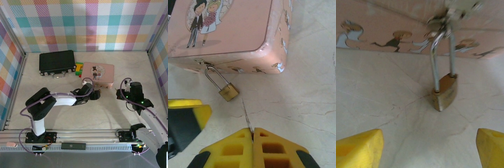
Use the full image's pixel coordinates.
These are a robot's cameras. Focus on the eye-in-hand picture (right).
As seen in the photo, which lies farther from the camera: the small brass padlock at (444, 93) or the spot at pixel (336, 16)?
Between the small brass padlock at (444, 93) and the spot at pixel (336, 16), the object deeper in the scene is the small brass padlock at (444, 93).
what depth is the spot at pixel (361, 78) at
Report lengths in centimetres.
The range from the camera to the spot at pixel (361, 78) is 11.3 cm.
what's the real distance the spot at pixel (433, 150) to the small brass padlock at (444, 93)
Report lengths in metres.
The Euclidean distance from the spot at pixel (433, 150) to the small brass padlock at (444, 93) measures 0.054 m.
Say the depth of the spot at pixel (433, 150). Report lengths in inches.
The spot at pixel (433, 150) is at a depth of 4.9 in.
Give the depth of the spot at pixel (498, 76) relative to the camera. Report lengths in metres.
Along the camera's viewing axis, the spot at pixel (498, 76) is 0.183 m out.
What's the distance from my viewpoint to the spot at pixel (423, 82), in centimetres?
In this image, the depth of the spot at pixel (423, 82) is roughly 13.5 cm.
